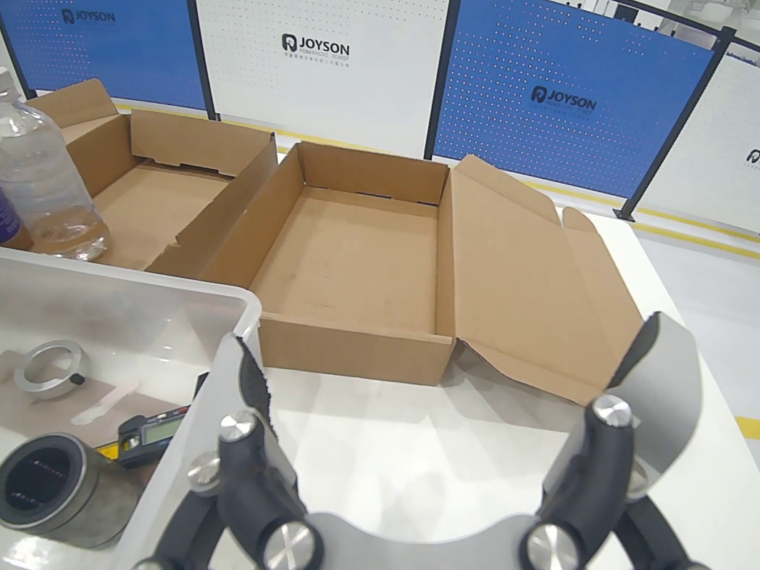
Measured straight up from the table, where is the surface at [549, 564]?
It's 214 millimetres up.
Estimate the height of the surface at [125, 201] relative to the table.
Its height is 0 millimetres.
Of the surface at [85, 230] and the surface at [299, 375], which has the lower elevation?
The surface at [299, 375] is lower.
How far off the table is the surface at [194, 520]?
It's 187 millimetres up.
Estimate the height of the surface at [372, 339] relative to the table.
It's 59 millimetres up.
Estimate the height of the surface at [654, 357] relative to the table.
Its height is 217 millimetres.
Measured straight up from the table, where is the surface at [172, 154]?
It's 27 millimetres up.
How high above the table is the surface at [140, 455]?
It's 17 millimetres up.
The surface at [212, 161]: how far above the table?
Its height is 26 millimetres.
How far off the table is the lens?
It's 277 millimetres up.
